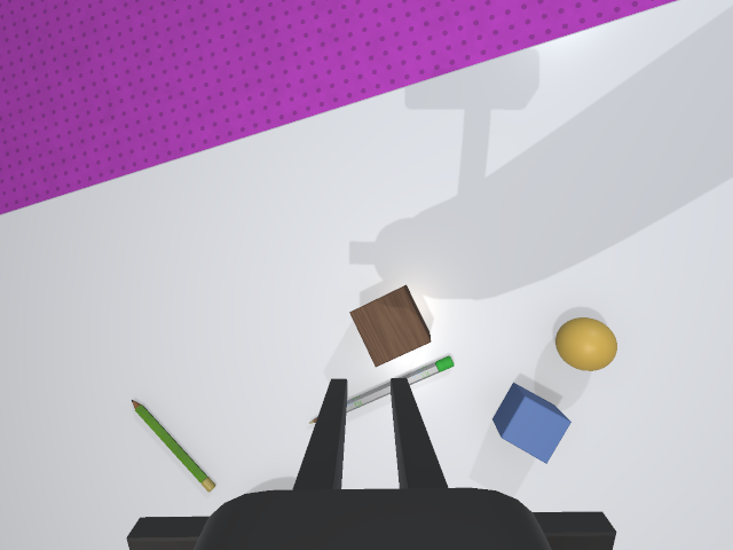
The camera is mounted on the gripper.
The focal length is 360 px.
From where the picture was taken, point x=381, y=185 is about 338 mm away.
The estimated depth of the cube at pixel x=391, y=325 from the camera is 286 mm.
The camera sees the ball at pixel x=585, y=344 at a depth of 271 mm.
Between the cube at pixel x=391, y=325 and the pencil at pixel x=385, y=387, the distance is 75 mm.
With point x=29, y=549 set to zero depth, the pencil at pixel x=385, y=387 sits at -74 mm.
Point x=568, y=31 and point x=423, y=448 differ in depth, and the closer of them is point x=423, y=448.
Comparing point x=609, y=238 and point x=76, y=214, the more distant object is point x=76, y=214.
